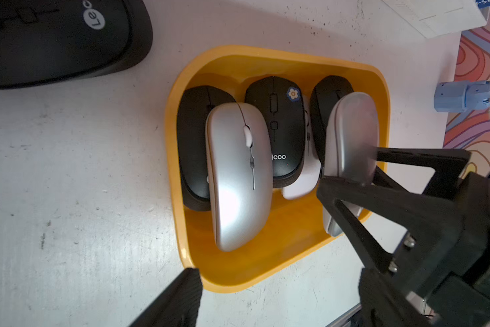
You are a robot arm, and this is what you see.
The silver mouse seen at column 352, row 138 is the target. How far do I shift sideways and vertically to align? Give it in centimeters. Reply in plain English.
Translate 5.7 cm to the right and 2.2 cm up.
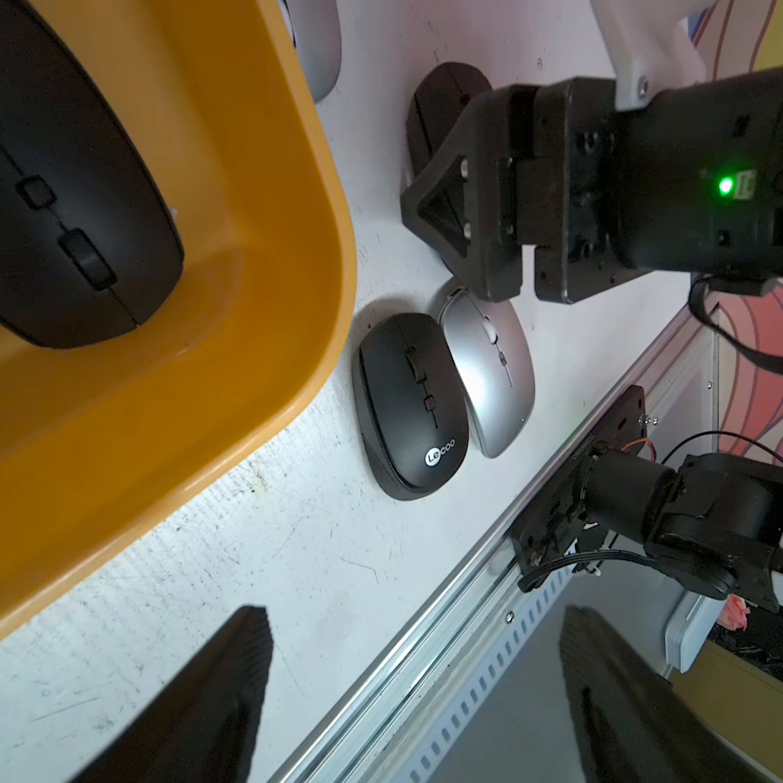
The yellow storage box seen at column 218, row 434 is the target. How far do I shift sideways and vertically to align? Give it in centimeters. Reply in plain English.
Translate 5.7 cm to the left and 1.8 cm up.
